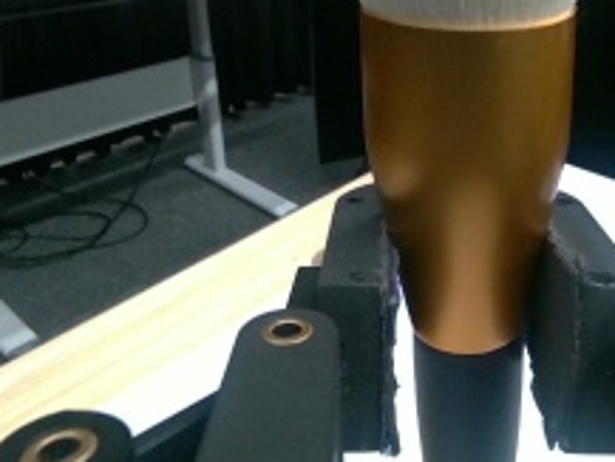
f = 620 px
| deeper object, the spot at (284, 196) vs the spot at (503, 94) | the spot at (284, 196) |
| more distant: the spot at (9, 211) or the spot at (364, 296) | the spot at (9, 211) |
| the spot at (364, 296) to the spot at (284, 196) dist | 1796 mm |
| depth reading for the spot at (143, 372) | 420 mm |
